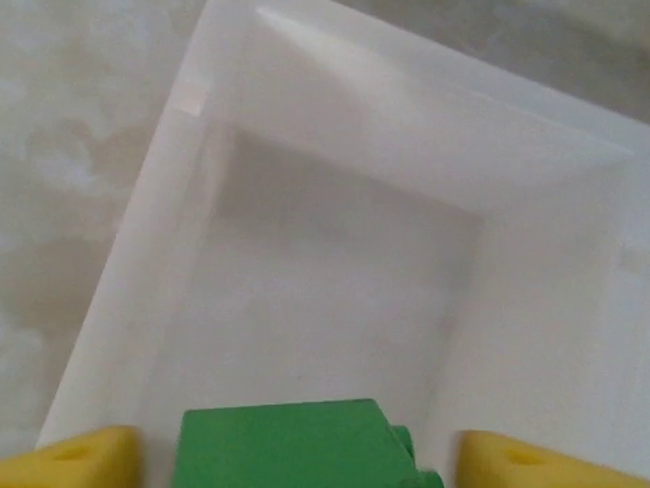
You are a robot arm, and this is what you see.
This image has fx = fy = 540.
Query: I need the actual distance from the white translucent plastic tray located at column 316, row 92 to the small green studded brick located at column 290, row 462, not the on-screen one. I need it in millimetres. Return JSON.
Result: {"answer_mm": 102}
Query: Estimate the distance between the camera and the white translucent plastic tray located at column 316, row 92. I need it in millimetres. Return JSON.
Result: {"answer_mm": 151}
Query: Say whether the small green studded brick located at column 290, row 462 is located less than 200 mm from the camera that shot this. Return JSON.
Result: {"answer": true}
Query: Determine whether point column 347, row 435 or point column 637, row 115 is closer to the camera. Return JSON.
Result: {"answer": "point column 347, row 435"}
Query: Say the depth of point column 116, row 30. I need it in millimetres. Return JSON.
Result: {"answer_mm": 196}
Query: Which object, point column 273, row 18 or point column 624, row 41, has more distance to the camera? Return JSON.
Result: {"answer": "point column 624, row 41"}
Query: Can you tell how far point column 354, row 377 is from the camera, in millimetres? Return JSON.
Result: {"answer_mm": 195}
